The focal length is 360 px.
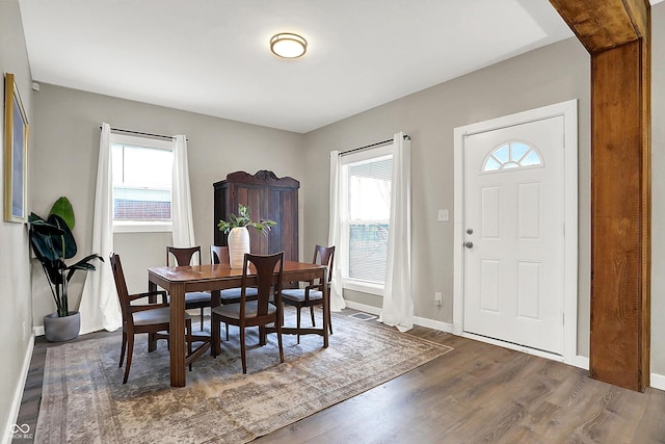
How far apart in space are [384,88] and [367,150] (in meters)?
0.89

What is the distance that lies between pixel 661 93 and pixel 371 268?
325cm

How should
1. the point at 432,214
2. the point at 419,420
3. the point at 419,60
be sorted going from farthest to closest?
1. the point at 432,214
2. the point at 419,60
3. the point at 419,420

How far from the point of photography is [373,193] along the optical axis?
15.6ft

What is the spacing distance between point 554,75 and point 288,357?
3.23 meters

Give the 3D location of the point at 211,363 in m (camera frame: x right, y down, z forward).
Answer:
(-0.98, 1.14, 2.90)

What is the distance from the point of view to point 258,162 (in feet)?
17.4

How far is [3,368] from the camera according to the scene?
1.83 m

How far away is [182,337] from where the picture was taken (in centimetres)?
251

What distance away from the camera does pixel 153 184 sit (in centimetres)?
442

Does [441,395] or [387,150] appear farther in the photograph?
[387,150]

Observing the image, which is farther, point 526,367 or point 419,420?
point 526,367

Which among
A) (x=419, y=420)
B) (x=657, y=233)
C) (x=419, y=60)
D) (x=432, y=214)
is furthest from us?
(x=432, y=214)

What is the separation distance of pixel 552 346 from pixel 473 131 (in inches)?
80.6

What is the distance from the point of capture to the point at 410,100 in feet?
13.5

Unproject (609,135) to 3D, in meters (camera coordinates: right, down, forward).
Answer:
(1.93, -0.60, 2.51)

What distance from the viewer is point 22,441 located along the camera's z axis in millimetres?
1847

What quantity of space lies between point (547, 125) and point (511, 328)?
1.80 meters

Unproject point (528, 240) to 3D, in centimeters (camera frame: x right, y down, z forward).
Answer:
(172, 16, 315)

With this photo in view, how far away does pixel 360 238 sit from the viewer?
16.3ft

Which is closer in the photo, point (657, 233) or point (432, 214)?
point (657, 233)

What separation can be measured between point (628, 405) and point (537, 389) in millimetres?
485

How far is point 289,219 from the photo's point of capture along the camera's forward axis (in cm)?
506
